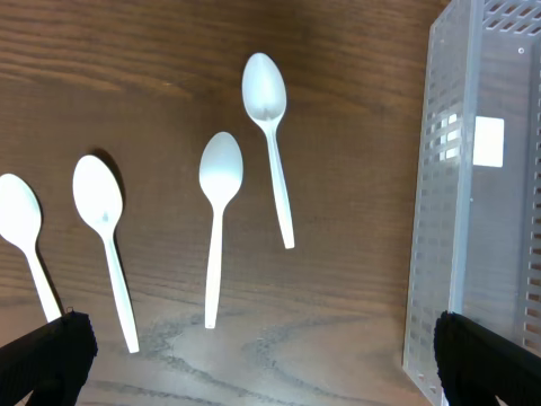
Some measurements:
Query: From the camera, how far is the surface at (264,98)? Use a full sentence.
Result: From the viewpoint of this photo, the surface at (264,98) is 31.5 cm away.
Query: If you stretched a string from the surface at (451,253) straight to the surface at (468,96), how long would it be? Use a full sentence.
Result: The distance of the surface at (451,253) from the surface at (468,96) is about 10.7 cm.
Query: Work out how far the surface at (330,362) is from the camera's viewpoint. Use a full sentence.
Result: Relative to the camera, the surface at (330,362) sits at a depth of 32.1 cm.
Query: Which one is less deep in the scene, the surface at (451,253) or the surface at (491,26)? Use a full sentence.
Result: Of the two, the surface at (451,253) and the surface at (491,26), the one nearest the camera is the surface at (451,253).
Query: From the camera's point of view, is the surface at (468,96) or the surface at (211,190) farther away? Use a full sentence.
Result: Looking at the surface at (211,190) and the surface at (468,96), the one further back is the surface at (211,190).
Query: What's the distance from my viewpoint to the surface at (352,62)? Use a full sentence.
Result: In camera coordinates, the surface at (352,62) has a depth of 33.5 cm.
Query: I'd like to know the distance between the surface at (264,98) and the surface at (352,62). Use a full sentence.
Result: The distance from the surface at (264,98) to the surface at (352,62) is 9.1 cm.
